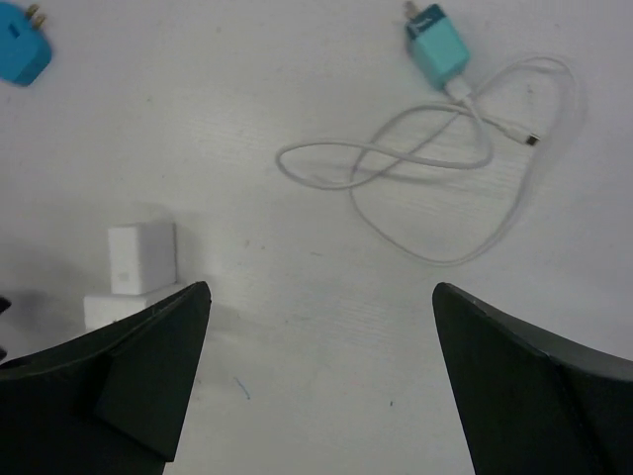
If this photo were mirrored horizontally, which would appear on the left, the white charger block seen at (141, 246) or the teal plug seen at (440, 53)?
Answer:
The teal plug.
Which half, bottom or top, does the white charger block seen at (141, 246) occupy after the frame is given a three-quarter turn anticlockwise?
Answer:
Top.
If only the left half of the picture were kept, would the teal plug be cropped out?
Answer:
Yes.
